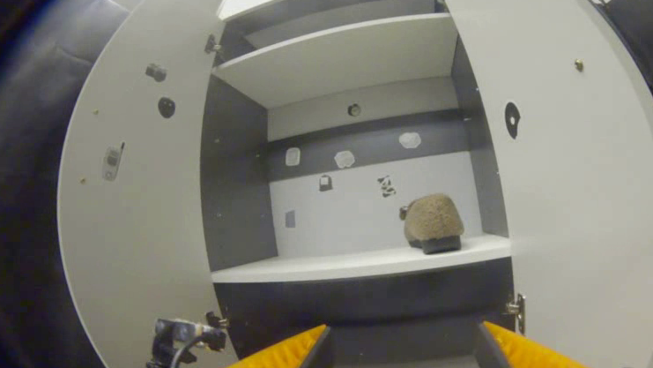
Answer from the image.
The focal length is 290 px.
sensor-to-spot at (398, 60) distance (cm):
58.2
camera-to-spot at (276, 166) distance (cm):
75.2
range the spot at (557, 283) to the spot at (276, 166) (cm):
68.7
foreground pick, the spot at (574, 128) vs the spot at (287, 353):
spot at (287, 353)
lens-to-spot at (557, 283) distance (cm):
17.0
the spot at (463, 99) depth from viewpoint (cm):
53.3
depth of the spot at (317, 37) (cm):
50.0
